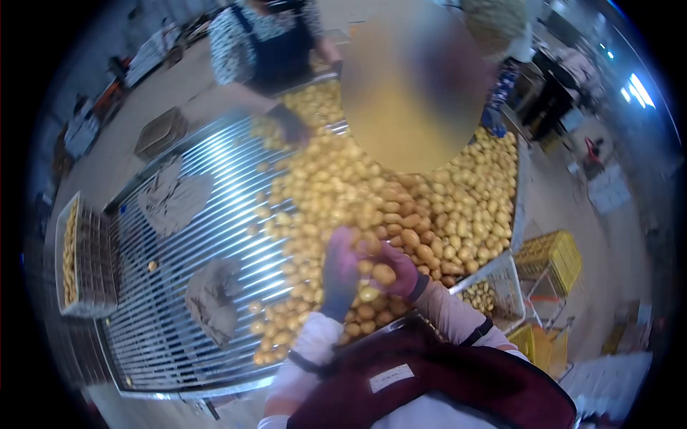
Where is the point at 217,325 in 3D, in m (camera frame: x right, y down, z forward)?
(-0.418, 0.320, 0.507)

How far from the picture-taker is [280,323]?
522 mm

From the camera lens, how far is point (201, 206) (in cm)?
64.2

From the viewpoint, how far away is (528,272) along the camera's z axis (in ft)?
3.148

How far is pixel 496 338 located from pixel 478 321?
2.29 inches

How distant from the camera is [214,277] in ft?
1.832

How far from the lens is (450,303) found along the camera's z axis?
1.272 ft

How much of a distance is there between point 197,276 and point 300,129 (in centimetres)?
60.2

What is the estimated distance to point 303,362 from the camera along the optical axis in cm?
33.8

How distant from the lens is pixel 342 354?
42.2 centimetres

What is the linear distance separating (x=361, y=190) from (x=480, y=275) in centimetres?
42.8

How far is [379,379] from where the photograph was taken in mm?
261

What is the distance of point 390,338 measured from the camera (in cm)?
47.0

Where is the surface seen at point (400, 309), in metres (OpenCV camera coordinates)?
(0.112, 0.223, 0.509)

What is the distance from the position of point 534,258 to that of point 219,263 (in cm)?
150.9

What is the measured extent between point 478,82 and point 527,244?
3.586 feet

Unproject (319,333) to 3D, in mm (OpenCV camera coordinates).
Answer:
(-68, 214, 372)

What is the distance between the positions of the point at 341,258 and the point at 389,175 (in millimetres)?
365
